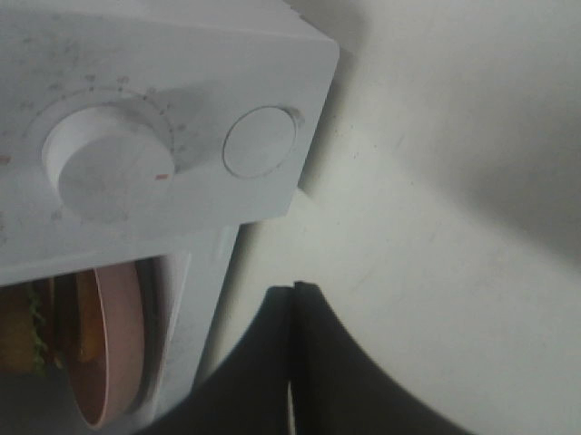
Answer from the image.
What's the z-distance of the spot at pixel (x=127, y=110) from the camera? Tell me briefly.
The camera is 5.8 in from the spot at pixel (x=127, y=110).
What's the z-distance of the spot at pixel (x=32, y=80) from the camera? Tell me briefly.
The camera is 5.1 in from the spot at pixel (x=32, y=80).
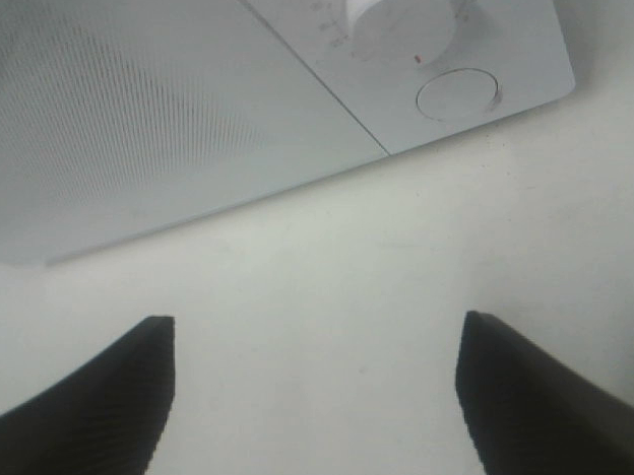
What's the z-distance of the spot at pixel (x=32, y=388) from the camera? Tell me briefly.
The camera is 16.1 in from the spot at pixel (x=32, y=388).
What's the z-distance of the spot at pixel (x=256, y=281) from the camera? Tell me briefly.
The camera is 12.6 in from the spot at pixel (x=256, y=281).
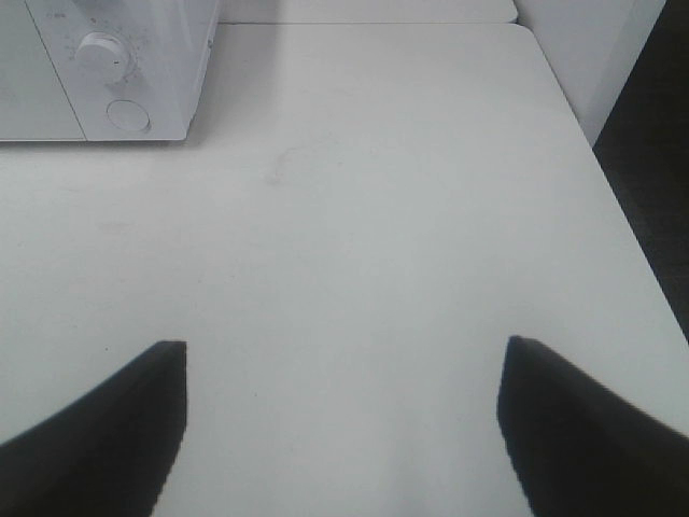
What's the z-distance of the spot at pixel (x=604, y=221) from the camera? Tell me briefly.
The camera is 18.9 in from the spot at pixel (x=604, y=221).
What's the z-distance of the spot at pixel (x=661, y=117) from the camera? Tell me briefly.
The camera is 68.9 in from the spot at pixel (x=661, y=117).
